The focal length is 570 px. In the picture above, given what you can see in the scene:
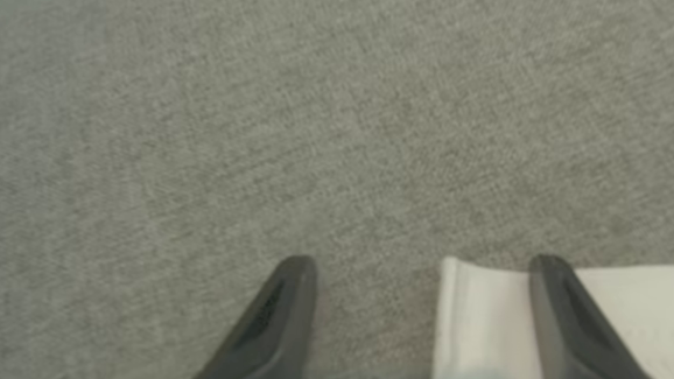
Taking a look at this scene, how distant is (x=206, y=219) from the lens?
4.38 inches

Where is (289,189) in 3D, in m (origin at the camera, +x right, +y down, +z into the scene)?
(-0.009, 0.000, 0.111)

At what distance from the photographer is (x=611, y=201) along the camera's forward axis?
0.320ft

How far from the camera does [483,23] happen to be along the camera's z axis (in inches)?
4.78

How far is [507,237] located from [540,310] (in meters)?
0.015

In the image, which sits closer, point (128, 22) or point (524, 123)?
point (524, 123)

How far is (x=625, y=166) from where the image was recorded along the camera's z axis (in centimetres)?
10.0

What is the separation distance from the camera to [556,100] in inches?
4.29

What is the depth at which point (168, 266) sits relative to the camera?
0.355 ft

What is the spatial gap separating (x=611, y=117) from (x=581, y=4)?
29mm

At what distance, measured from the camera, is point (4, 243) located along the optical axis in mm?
117

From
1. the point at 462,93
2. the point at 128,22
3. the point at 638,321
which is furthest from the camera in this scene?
the point at 128,22

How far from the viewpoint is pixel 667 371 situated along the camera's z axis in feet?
0.273

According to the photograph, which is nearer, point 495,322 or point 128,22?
point 495,322

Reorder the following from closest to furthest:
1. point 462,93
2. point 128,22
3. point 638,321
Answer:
1. point 638,321
2. point 462,93
3. point 128,22

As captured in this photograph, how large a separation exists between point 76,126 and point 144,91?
0.016m

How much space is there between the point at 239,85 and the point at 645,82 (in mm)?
83

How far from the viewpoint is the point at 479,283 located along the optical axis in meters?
0.095

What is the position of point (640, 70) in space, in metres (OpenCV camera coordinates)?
(0.060, -0.024, 0.109)

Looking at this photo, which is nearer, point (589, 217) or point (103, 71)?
point (589, 217)

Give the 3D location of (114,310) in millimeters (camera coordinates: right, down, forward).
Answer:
(-40, 22, 106)

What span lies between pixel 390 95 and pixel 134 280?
6.1 centimetres

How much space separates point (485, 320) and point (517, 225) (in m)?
0.018
